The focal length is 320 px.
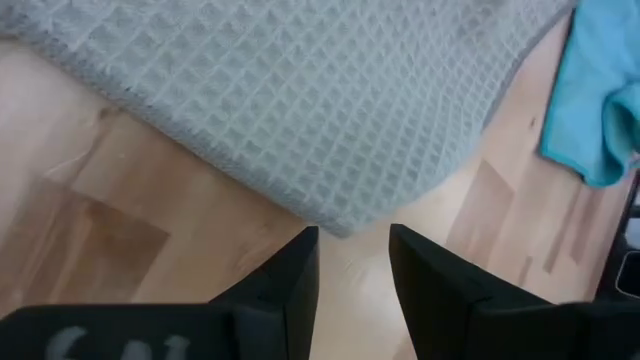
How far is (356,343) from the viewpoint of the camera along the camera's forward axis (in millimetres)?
157

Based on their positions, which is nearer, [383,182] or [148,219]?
[148,219]

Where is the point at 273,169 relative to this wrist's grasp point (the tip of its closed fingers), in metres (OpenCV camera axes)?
(-0.029, -0.024, 0.014)

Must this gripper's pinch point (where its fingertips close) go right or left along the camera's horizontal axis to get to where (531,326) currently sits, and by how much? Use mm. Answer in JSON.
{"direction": "right", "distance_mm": 18}

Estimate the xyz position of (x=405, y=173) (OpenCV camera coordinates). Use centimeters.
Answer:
(4.0, -0.5, 15.8)

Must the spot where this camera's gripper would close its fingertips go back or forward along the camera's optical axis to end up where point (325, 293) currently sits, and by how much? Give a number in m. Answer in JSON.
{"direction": "forward", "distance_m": 0.036}

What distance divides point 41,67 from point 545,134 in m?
0.28

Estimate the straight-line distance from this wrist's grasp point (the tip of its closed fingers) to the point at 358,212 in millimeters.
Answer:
37

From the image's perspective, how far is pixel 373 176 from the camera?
14.8 centimetres

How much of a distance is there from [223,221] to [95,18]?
73 millimetres

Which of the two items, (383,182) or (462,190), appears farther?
(462,190)

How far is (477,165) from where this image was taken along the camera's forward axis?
0.19 metres

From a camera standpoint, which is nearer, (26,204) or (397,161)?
(26,204)

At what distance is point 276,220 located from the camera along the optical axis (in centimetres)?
13.0

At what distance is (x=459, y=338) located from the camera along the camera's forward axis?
6.2cm

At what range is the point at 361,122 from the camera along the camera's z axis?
14.3cm

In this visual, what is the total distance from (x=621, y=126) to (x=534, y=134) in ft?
0.39

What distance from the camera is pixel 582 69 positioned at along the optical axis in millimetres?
244

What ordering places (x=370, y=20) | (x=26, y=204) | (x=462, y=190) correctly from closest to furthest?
(x=26, y=204) < (x=370, y=20) < (x=462, y=190)

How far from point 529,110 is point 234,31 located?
0.663 ft

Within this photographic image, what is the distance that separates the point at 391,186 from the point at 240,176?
0.238 ft

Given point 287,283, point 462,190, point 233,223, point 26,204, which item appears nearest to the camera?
point 287,283

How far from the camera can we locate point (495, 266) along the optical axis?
0.21 m

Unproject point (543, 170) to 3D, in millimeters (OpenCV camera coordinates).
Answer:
(162, -9, 236)

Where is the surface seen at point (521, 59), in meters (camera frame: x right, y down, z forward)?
(0.128, -0.080, 0.207)

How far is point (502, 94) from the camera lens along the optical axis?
200 mm
